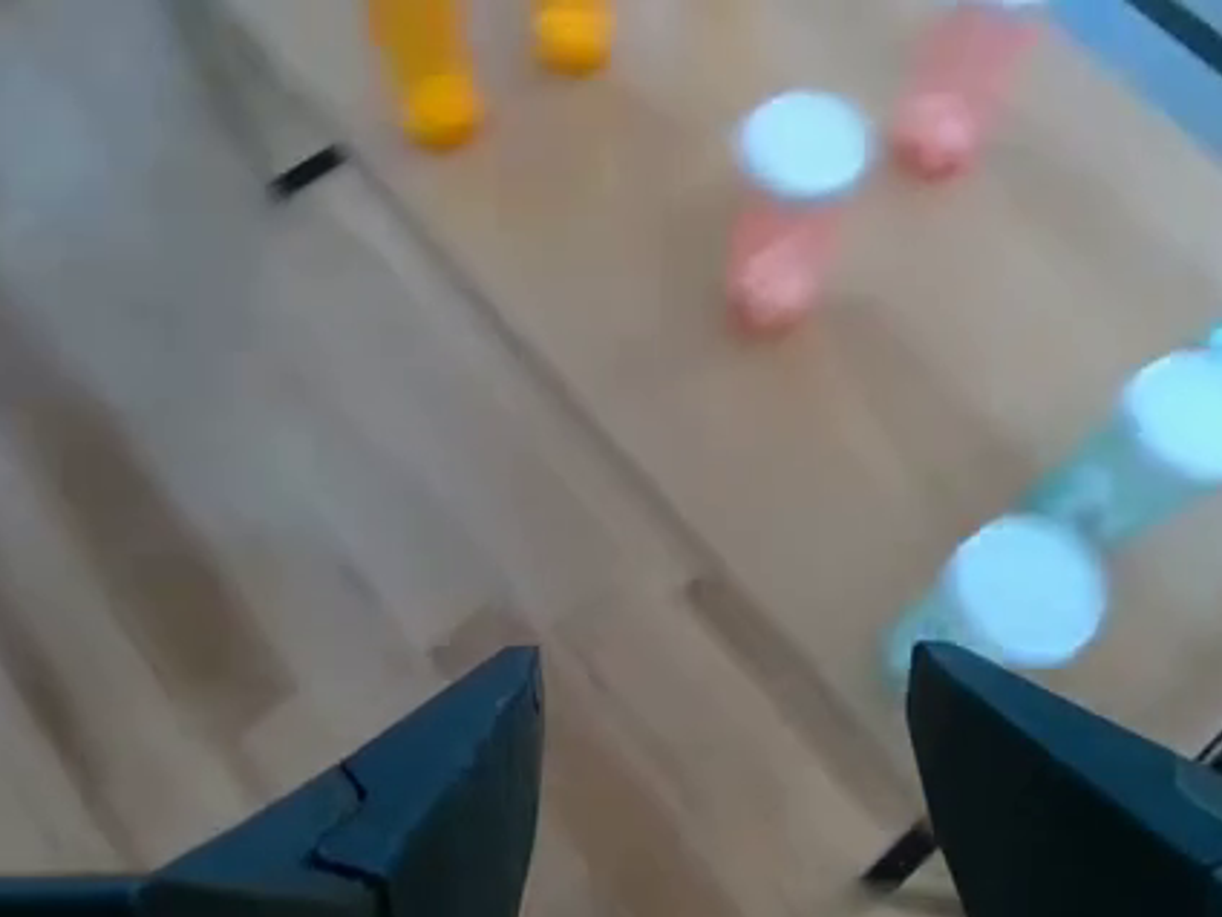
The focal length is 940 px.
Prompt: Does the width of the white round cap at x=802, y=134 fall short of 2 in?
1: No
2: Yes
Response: 2

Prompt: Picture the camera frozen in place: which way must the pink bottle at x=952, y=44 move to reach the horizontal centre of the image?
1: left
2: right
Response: 1

